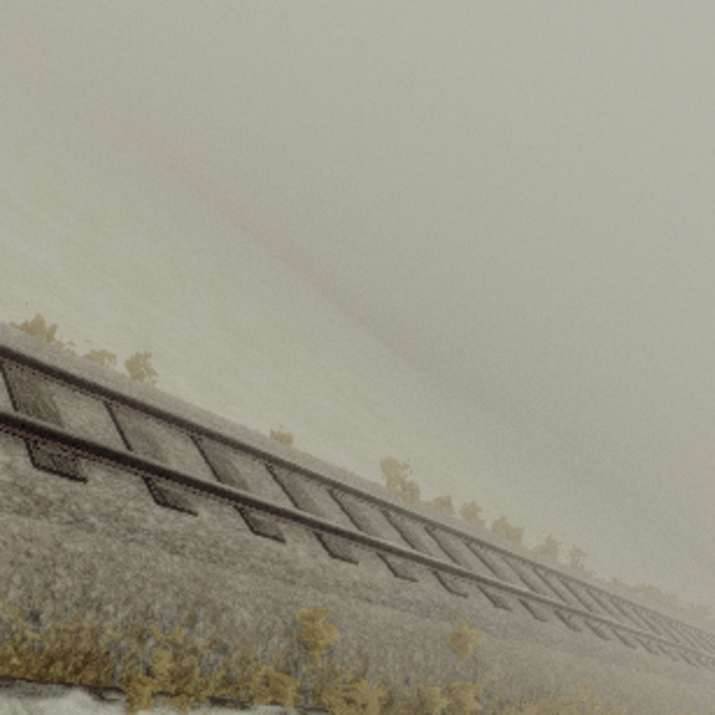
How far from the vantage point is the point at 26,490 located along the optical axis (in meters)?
6.16

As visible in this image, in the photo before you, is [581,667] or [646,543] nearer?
[581,667]

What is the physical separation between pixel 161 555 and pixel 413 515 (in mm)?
7138

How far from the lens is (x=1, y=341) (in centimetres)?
848

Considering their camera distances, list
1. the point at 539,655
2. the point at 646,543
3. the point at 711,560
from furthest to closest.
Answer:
the point at 711,560, the point at 646,543, the point at 539,655

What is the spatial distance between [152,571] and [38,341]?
14.9 feet

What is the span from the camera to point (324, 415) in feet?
71.3

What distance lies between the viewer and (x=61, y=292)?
1628 centimetres

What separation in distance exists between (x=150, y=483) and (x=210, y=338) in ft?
45.4

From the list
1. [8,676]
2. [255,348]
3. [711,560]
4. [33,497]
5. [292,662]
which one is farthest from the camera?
[711,560]

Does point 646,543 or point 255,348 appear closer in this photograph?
point 255,348

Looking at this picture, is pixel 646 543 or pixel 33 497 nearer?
pixel 33 497

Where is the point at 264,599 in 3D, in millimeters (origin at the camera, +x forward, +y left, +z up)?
(7573, 999, -2569)

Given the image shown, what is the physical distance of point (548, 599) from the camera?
14277 millimetres

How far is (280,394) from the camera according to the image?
20.6 meters

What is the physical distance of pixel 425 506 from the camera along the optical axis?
16109 millimetres

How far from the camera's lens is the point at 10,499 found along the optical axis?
5960 millimetres

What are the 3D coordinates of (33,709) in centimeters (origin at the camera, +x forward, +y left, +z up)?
(521, 248, -269)
